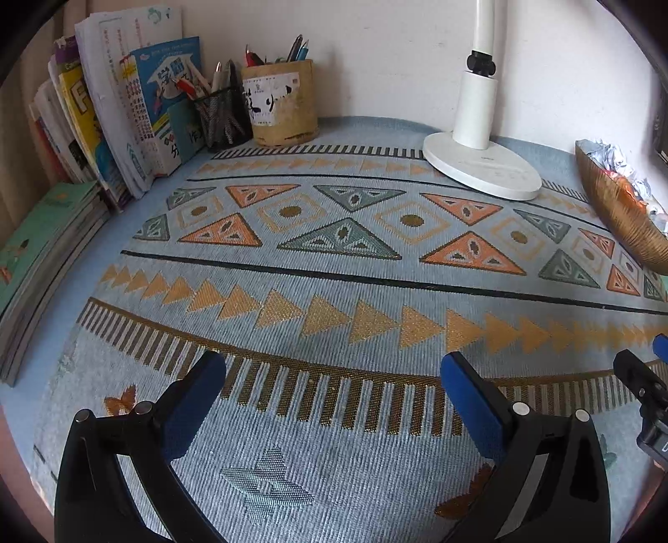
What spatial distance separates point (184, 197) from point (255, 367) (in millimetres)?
230

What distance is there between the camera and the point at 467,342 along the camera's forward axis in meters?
0.125

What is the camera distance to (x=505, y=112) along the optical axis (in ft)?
0.855

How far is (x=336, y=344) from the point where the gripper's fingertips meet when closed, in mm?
4

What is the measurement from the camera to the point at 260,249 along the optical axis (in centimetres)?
18.2

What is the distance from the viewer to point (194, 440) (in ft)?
0.323

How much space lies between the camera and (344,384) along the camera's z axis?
0.387ft

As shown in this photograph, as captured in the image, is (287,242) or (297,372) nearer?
(297,372)

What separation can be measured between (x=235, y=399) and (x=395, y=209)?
0.181 m

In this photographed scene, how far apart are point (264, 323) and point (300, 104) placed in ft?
0.910

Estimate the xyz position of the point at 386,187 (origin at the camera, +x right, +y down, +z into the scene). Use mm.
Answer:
(52, -85, 225)

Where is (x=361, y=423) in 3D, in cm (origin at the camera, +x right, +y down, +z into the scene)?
(1.4, 6.6, 10.5)

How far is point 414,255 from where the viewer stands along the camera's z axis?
16.9 centimetres

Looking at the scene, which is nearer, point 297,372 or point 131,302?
point 297,372

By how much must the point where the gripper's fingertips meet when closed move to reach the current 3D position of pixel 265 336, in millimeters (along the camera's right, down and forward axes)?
(-36, -3, 7)

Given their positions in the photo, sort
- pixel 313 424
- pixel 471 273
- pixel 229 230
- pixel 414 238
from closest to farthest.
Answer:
pixel 313 424
pixel 471 273
pixel 414 238
pixel 229 230

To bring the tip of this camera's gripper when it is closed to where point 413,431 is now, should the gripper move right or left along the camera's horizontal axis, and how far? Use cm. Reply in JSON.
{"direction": "right", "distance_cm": 3.8}

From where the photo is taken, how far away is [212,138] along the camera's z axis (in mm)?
322

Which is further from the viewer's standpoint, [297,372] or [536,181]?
[536,181]

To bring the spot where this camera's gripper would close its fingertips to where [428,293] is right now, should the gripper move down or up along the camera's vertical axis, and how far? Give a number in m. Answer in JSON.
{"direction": "up", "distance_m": 0.026}

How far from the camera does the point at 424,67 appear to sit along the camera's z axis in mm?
250

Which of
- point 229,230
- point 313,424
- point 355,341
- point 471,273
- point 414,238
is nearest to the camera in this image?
point 313,424

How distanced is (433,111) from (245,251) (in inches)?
13.15

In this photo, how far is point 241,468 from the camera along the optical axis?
0.091 meters

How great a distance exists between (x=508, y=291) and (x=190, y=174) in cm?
37.7

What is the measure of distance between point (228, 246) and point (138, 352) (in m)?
0.106

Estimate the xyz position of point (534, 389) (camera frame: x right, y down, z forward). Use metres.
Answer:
(0.114, 0.062, 0.100)
